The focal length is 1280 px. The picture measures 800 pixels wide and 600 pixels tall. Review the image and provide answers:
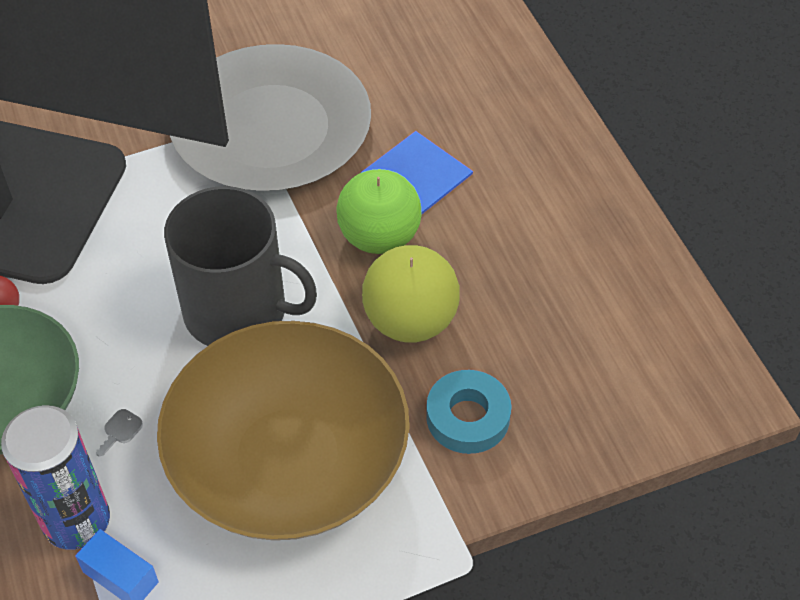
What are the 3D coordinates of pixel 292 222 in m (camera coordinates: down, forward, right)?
(-0.072, 1.182, -0.099)

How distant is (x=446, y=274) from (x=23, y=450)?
14.58 inches

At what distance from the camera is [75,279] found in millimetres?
1143

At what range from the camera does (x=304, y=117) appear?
4.121 ft

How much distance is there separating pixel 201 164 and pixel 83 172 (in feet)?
0.368

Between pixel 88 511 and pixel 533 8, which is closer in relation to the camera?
pixel 88 511

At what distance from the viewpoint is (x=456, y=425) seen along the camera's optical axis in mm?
1033

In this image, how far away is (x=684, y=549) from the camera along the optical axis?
177.5 cm

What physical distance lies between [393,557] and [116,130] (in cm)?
52.8

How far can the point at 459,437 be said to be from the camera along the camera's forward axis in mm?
1026

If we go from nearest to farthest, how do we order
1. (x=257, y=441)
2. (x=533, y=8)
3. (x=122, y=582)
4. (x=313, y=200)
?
1. (x=122, y=582)
2. (x=257, y=441)
3. (x=313, y=200)
4. (x=533, y=8)

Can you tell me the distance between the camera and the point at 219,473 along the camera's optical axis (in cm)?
101.9

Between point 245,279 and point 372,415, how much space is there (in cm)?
15.1

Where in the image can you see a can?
(56,475)

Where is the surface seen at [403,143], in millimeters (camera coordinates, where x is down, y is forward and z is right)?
(-152, 1237, 3)

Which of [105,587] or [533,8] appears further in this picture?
[533,8]

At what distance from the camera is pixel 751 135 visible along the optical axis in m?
2.240

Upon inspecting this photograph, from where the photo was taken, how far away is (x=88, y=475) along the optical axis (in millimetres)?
932
